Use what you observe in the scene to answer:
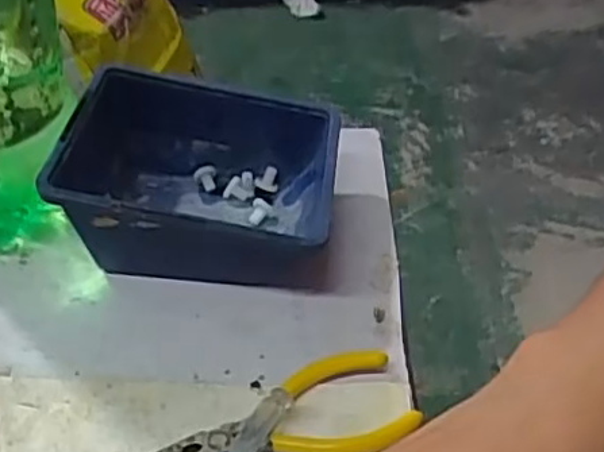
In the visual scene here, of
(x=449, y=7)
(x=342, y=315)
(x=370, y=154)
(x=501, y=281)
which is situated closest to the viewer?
(x=342, y=315)

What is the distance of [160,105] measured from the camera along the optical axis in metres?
0.464

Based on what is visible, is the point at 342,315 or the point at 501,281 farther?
the point at 501,281

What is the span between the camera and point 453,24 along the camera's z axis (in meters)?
1.871

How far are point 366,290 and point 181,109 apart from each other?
149 millimetres

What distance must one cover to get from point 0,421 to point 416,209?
3.850ft

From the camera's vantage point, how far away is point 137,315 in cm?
40.7

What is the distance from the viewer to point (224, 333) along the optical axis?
397 mm

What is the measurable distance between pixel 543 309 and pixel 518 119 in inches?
19.07

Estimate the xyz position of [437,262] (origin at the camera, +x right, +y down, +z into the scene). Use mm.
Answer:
(228, 62, 1397)

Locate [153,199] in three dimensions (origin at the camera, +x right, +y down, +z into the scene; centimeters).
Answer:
(-8.7, -1.6, 47.3)

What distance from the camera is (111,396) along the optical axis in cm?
36.6

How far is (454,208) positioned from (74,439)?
1.215 meters

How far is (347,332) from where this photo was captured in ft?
1.307

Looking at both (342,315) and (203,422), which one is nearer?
(203,422)

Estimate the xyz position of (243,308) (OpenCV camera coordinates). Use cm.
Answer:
(-2.9, 4.1, 41.0)

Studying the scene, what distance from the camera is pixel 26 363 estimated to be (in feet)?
1.242

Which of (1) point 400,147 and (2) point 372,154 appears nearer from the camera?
(2) point 372,154

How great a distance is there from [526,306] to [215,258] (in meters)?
1.018

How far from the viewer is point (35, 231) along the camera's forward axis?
1.472 ft

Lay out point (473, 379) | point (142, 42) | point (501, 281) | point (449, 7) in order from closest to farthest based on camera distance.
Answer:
point (142, 42)
point (473, 379)
point (501, 281)
point (449, 7)

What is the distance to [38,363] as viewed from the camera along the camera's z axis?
14.91 inches

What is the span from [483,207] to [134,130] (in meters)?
1.112
